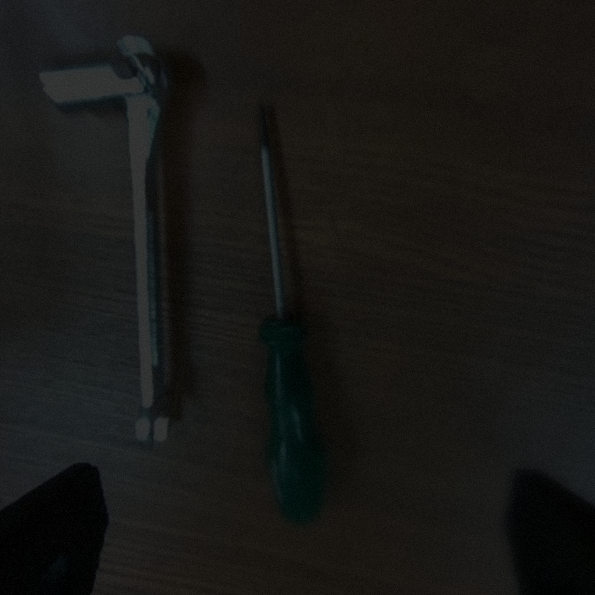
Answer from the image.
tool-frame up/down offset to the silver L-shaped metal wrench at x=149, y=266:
up 0.7cm
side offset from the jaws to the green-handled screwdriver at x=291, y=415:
left 0.5cm
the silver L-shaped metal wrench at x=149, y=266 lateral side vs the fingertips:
left
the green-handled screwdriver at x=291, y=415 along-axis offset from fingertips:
6.8cm
